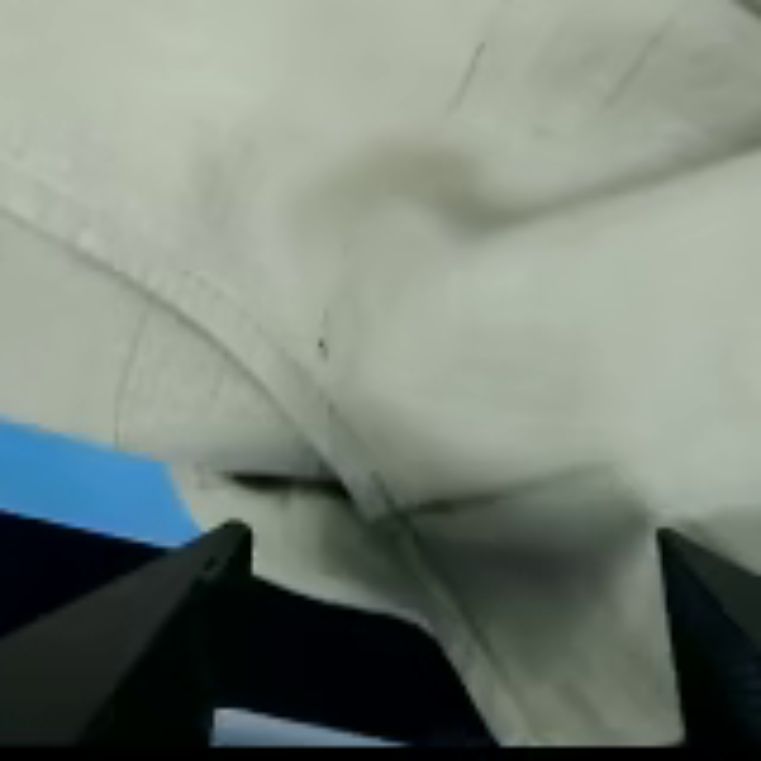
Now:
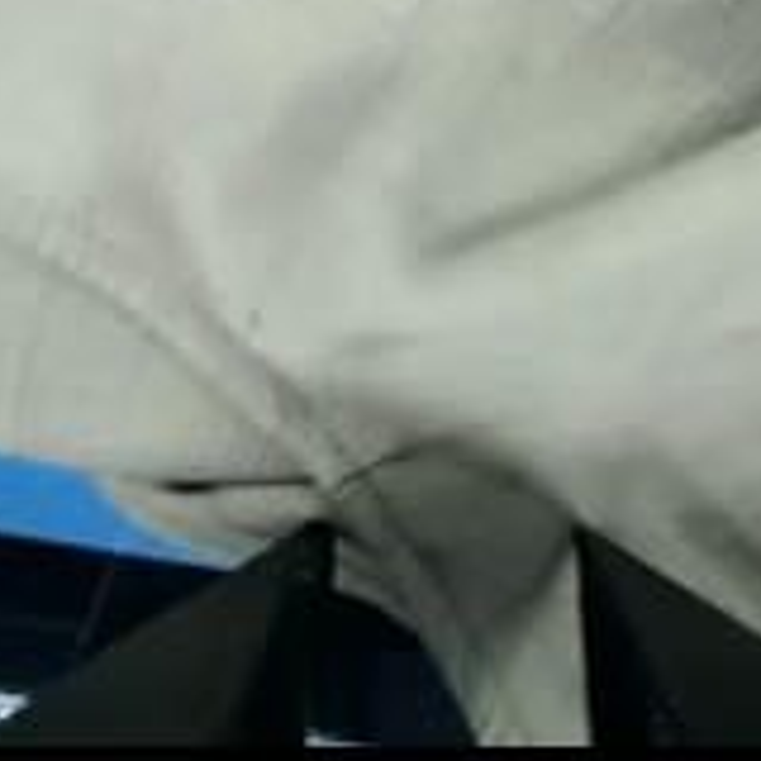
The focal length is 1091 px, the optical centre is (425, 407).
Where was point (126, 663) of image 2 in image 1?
on the gripper
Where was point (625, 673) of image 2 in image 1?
on the gripper
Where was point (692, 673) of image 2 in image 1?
on the gripper
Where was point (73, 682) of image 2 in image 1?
on the gripper
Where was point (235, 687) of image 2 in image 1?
on the gripper
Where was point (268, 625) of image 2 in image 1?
on the gripper
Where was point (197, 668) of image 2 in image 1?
on the gripper
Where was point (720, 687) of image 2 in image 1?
on the gripper
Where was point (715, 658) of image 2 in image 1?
on the gripper
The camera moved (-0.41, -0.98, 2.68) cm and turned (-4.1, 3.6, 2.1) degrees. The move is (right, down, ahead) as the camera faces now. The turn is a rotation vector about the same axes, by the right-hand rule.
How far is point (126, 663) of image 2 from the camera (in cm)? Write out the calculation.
In image 1: it moves with the camera, so can't triangulate
Estimated depth: about 13.4 cm
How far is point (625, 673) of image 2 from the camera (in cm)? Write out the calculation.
In image 1: it moves with the camera, so can't triangulate
Estimated depth: about 16.2 cm
